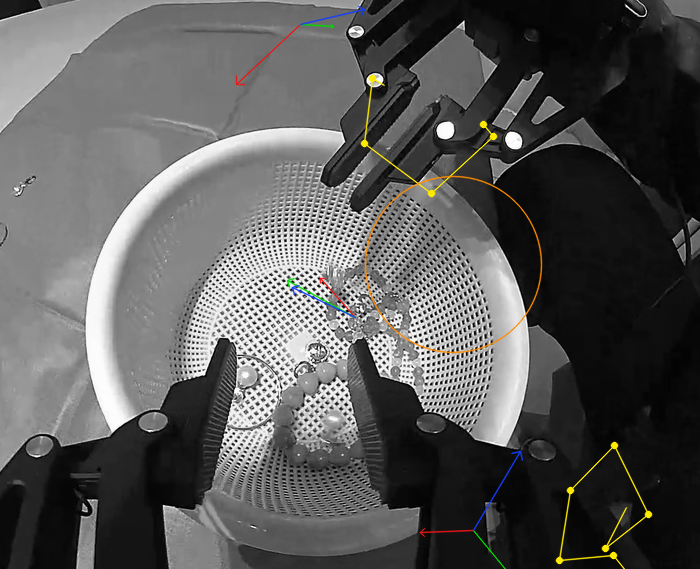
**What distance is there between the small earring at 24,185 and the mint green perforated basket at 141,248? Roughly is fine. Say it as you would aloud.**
Twenty-four centimetres

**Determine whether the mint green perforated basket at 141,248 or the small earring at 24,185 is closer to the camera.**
The mint green perforated basket

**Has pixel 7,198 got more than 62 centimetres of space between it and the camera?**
No

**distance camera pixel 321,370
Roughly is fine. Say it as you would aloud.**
Twenty-two centimetres

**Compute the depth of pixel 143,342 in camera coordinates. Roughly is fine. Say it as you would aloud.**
Seventeen centimetres

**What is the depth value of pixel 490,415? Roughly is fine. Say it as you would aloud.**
Seventeen centimetres

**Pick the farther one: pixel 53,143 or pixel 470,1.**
Pixel 53,143

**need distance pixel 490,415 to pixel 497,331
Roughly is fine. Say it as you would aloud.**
Four centimetres

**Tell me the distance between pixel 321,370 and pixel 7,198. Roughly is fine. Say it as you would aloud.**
Thirty-three centimetres

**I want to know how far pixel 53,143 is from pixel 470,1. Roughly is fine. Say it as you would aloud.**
Forty centimetres

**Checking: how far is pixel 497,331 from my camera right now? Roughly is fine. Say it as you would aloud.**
Eighteen centimetres

